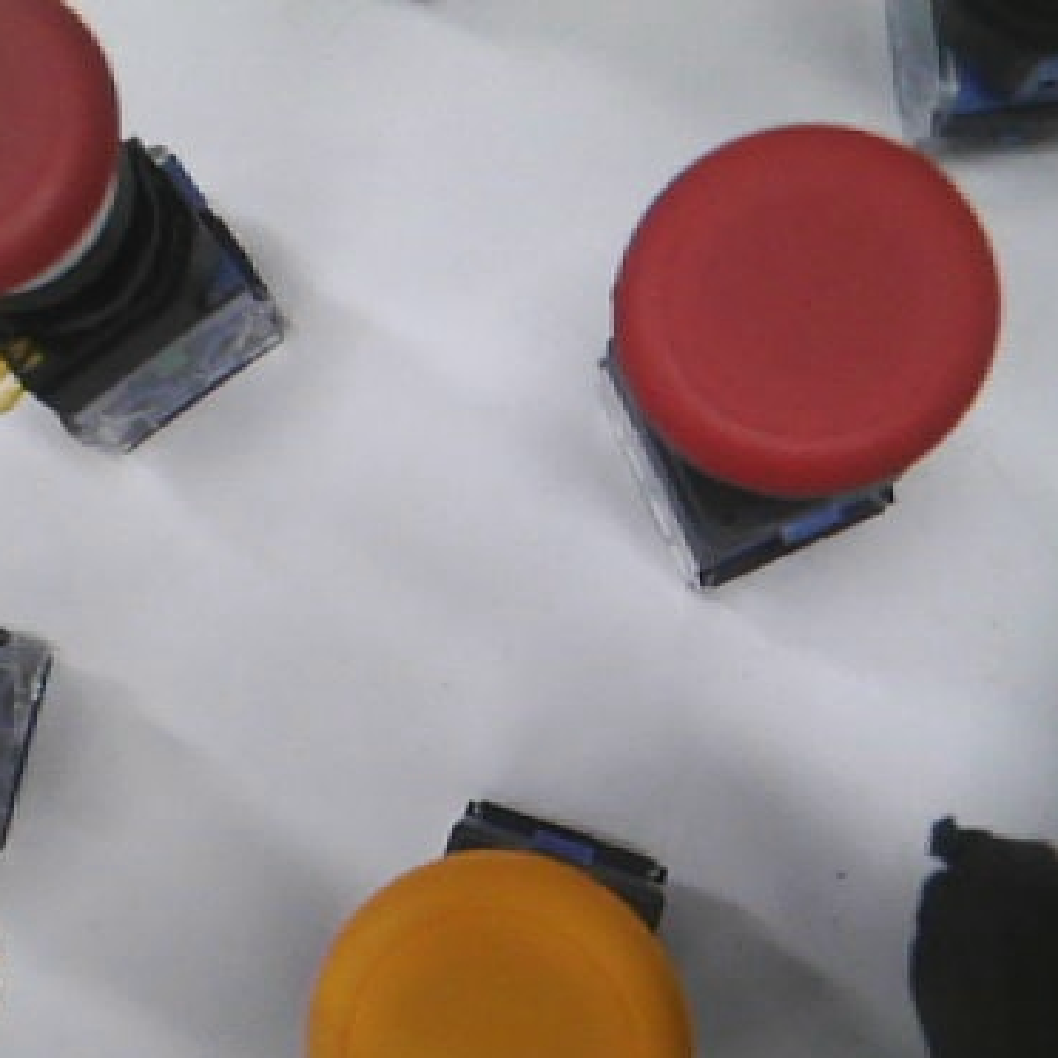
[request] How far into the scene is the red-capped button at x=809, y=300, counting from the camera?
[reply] Around 13.9 centimetres.
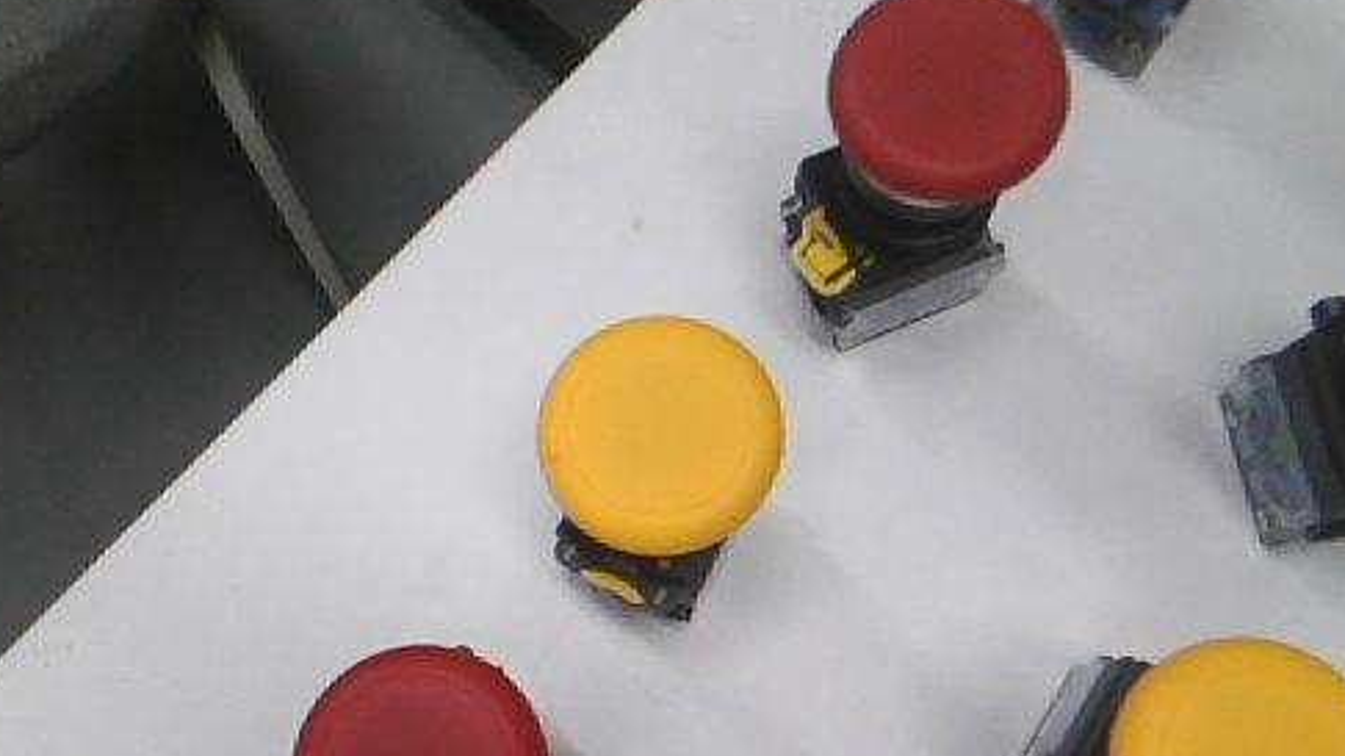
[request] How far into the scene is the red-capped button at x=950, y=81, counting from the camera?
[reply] Around 21.6 centimetres.
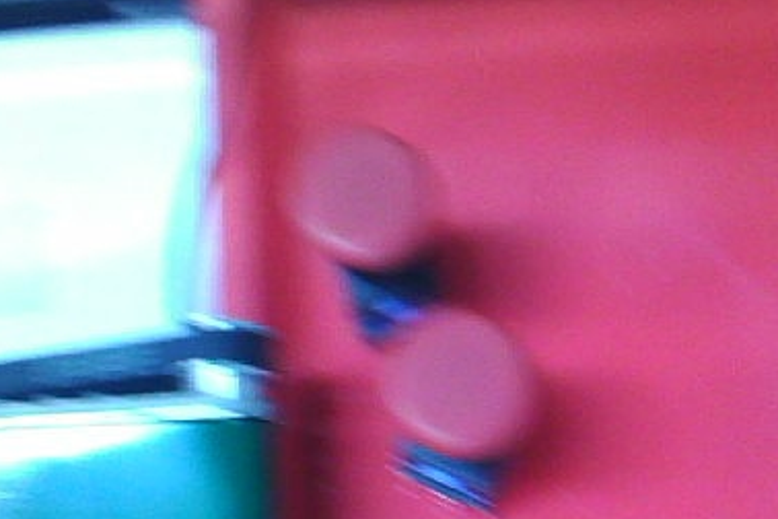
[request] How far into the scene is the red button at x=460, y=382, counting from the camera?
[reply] Around 25.3 centimetres.
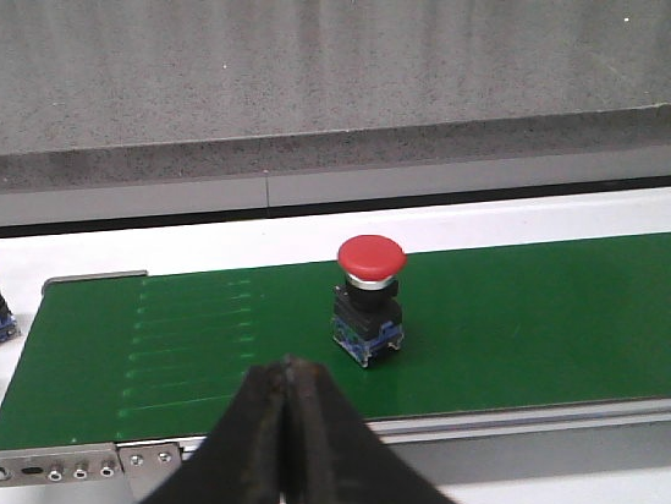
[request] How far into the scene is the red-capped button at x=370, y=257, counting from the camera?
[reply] Around 34.3 centimetres.
